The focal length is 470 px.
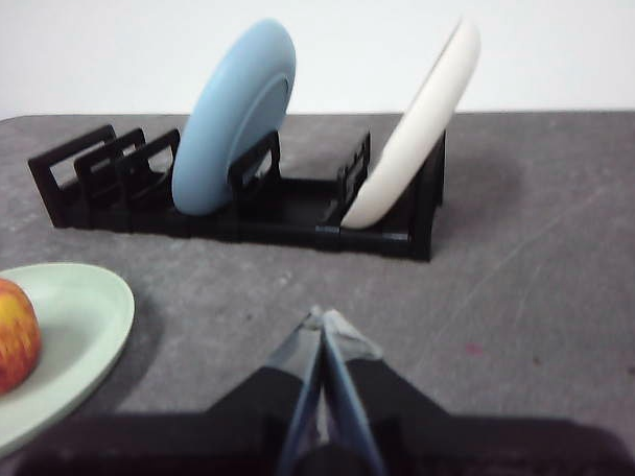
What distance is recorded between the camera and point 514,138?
0.621 meters

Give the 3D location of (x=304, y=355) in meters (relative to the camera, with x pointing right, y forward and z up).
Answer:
(-0.003, 0.102, -0.025)

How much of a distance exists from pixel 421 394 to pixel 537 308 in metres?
0.284

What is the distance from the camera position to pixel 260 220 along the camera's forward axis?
46.6 centimetres

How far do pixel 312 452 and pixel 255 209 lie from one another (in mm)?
364

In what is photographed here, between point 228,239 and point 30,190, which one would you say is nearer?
point 228,239

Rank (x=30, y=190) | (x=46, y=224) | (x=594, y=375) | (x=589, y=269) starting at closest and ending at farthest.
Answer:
1. (x=594, y=375)
2. (x=589, y=269)
3. (x=46, y=224)
4. (x=30, y=190)

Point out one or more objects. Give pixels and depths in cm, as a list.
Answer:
- cream-white plate [419, 129]: 32.2 cm
- apple [3, 333]: 28.6 cm
- blue plate [233, 115]: 37.2 cm

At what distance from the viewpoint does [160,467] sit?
0.175 ft

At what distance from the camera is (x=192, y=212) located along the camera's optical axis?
17.20 inches

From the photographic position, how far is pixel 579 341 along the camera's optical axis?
12.04 inches

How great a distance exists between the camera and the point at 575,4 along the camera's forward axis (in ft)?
2.099

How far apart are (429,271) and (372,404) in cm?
31.6

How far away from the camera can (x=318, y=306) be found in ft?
1.181

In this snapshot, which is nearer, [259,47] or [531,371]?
[531,371]

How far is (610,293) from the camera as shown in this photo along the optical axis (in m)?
0.342

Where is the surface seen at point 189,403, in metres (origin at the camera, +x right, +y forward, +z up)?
(-0.079, 0.294, -0.102)

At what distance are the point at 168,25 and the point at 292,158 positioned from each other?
1.231ft
